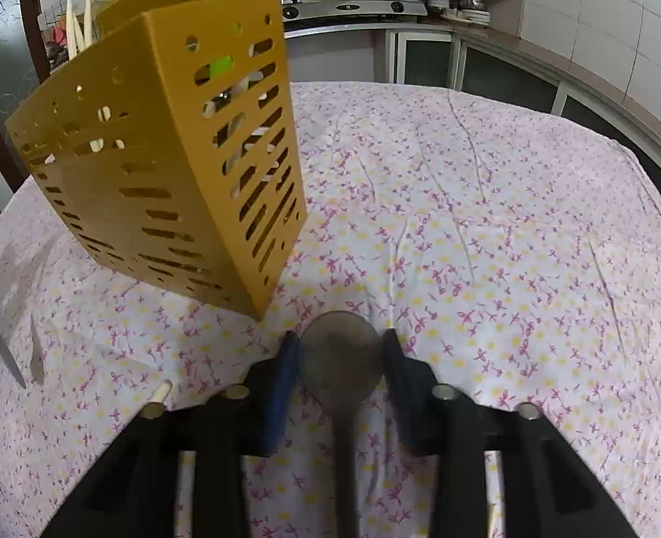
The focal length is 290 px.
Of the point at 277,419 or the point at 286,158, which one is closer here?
the point at 277,419

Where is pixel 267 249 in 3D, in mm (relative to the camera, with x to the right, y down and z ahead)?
(-29, -9, 132)

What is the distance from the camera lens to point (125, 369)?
121 mm

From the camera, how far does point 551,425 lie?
0.056 meters

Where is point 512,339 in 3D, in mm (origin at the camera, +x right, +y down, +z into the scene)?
(87, 34, 117)

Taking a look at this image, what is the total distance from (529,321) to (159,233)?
17.5cm

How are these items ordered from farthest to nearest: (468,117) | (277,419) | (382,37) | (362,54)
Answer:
(362,54) → (382,37) → (468,117) → (277,419)

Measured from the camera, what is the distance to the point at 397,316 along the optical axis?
131 mm

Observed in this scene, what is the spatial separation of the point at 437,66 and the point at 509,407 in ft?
4.254

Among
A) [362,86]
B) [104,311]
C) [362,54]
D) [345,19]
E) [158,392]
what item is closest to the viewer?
[158,392]

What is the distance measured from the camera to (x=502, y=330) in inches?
4.73

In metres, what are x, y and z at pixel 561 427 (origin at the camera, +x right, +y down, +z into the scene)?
(0.105, 0.074, 0.087)

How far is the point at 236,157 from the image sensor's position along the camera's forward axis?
0.302 feet

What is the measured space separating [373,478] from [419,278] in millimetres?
97

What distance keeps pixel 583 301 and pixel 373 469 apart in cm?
14.6

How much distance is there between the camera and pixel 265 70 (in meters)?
0.095

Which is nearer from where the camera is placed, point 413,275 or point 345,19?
point 413,275

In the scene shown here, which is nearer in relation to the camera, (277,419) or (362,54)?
(277,419)

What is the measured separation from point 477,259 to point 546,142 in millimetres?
208

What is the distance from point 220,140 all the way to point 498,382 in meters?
0.145

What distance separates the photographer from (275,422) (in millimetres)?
76

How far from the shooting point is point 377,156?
0.206 metres

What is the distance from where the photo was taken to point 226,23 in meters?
0.060
